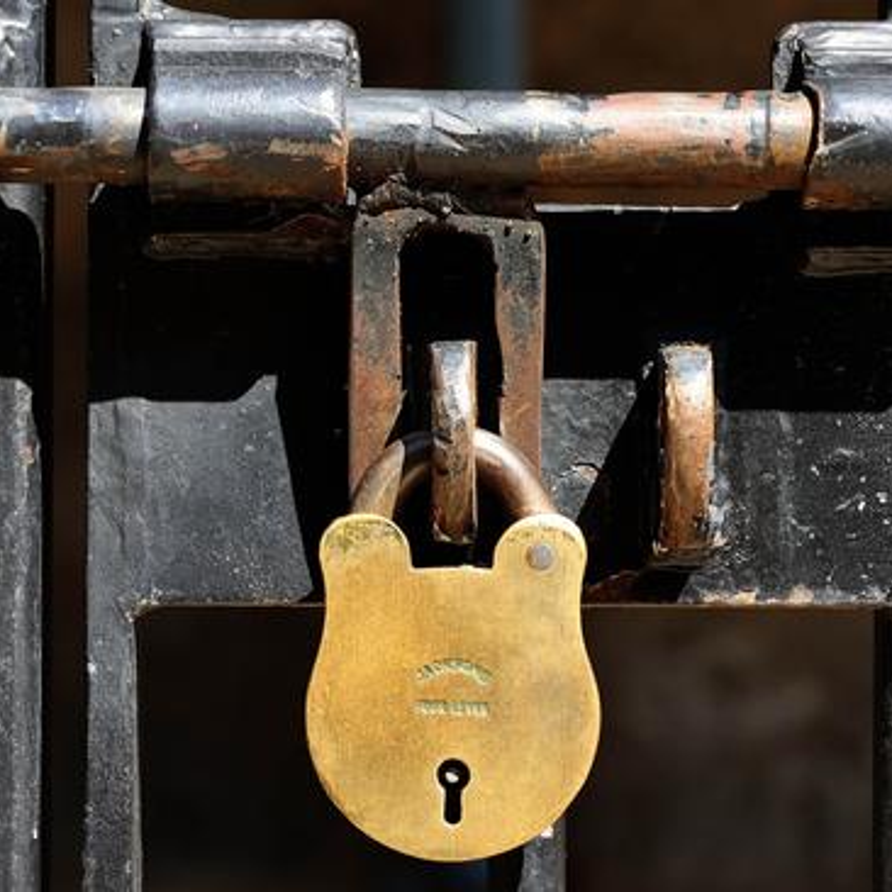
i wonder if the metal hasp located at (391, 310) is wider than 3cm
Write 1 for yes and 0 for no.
1
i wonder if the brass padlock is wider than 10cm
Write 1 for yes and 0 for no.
0
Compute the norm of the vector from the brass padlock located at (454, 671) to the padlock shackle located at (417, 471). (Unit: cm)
About 5.3cm, straight-line.
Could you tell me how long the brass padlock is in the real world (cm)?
My estimate is 10.1cm.
